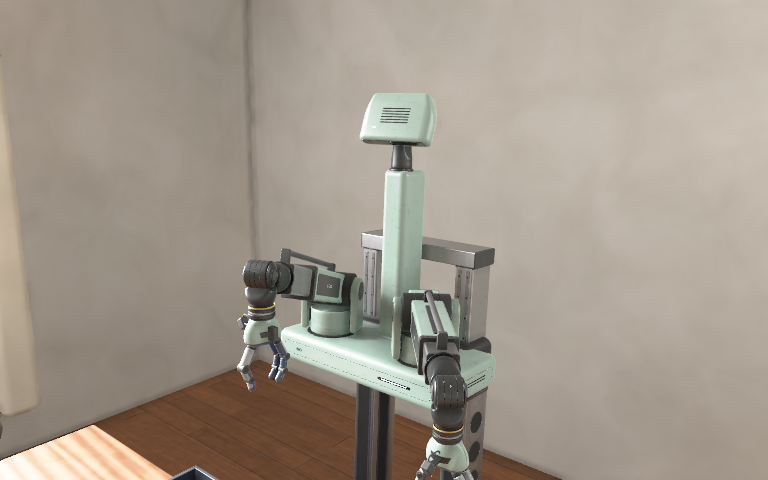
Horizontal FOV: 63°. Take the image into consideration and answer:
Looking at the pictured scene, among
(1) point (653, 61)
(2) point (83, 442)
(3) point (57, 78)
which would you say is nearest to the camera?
(2) point (83, 442)

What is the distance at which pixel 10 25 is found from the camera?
2907 millimetres

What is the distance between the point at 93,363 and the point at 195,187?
3.800ft

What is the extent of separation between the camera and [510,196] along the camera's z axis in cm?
294.8

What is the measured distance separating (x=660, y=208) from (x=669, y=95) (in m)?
0.447

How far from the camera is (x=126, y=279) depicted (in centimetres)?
353.6

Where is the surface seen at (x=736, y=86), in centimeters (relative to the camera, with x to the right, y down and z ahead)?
(129.6, -56.4, 229.2)

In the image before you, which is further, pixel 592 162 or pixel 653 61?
pixel 592 162

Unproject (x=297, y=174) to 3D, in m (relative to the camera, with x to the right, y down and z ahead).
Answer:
(-0.534, -0.405, 3.852)

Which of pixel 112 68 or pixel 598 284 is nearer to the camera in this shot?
pixel 598 284

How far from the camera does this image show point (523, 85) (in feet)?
9.249

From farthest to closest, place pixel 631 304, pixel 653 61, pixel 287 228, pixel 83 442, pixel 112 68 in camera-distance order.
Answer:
pixel 287 228 → pixel 112 68 → pixel 631 304 → pixel 653 61 → pixel 83 442

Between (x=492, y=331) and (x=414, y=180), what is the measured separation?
5.177 ft

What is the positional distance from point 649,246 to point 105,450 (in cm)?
213.1

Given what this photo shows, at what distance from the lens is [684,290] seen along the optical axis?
2519 mm

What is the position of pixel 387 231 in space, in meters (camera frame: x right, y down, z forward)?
(0.010, -0.024, 1.782)

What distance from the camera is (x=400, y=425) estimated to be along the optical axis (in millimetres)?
3507

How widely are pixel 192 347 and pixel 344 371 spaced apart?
2.495 meters

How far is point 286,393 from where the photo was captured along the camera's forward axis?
3884 mm

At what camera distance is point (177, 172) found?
369.3 centimetres

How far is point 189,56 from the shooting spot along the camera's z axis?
3648 mm

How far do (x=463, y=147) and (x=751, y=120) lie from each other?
4.059 feet

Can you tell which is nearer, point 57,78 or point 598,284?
point 598,284
